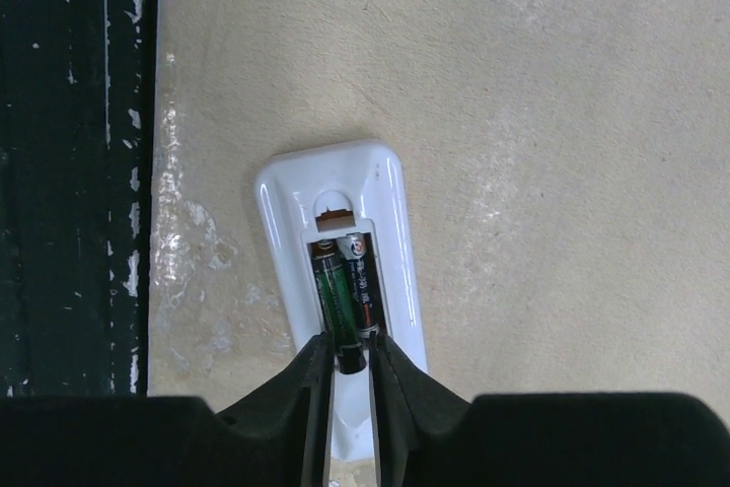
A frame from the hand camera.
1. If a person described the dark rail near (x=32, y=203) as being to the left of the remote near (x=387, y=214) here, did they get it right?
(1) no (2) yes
2
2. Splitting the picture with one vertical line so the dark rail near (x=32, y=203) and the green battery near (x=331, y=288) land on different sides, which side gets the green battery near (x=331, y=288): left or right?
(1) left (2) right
2
